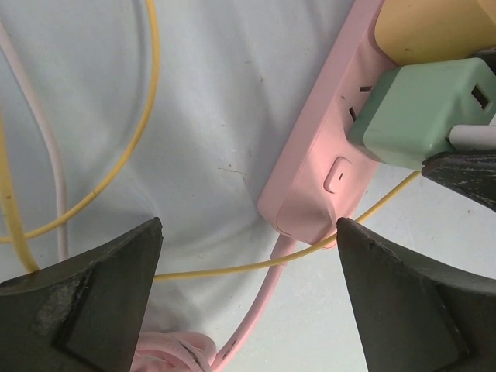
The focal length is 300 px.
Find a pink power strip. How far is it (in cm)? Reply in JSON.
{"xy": [321, 176], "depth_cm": 14.8}
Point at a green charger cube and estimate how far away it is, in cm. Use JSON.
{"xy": [415, 104], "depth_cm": 11.8}
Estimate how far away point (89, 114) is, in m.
0.131
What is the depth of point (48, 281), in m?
0.075
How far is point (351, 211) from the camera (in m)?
0.160
